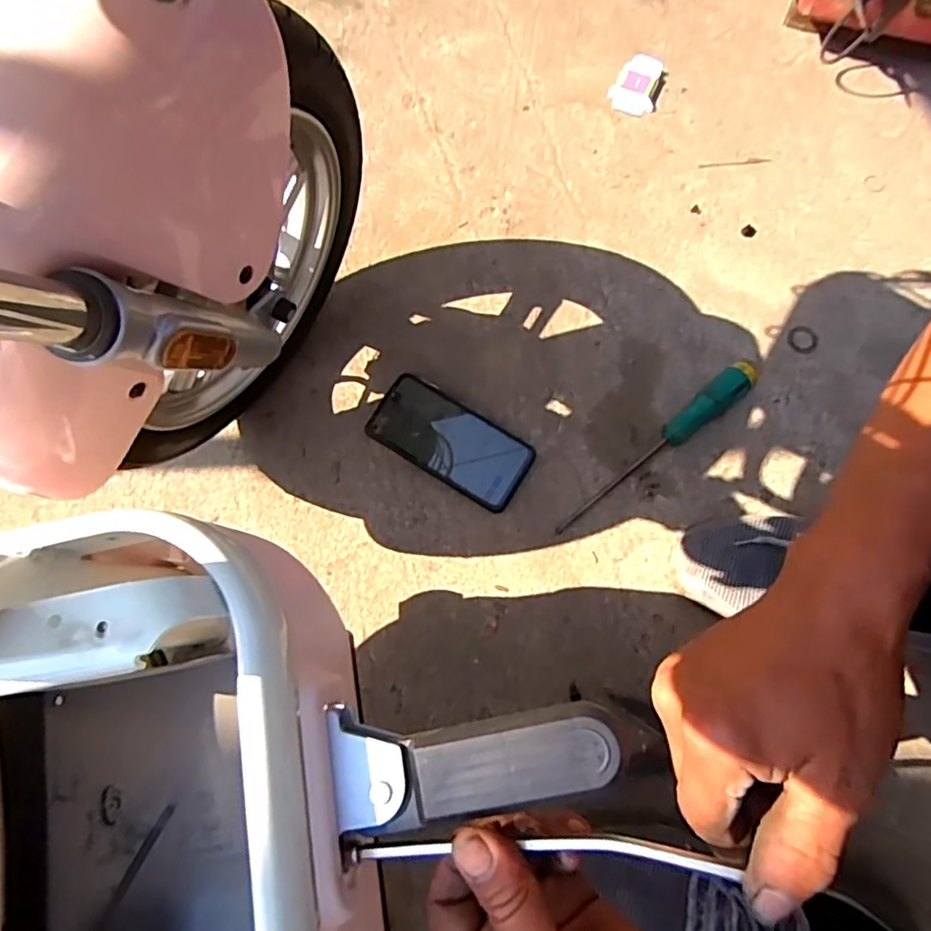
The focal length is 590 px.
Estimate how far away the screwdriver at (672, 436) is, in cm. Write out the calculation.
Edges: (554, 533), (753, 366)
Actual size across the view ≈ 25.9 cm
Size in the image = √((753 - 554)² + (533 - 366)²) = 260 px
Distance from the camera = focal length · actual size / size in the image = 590 · 25.9 / 260 = 58.8 cm
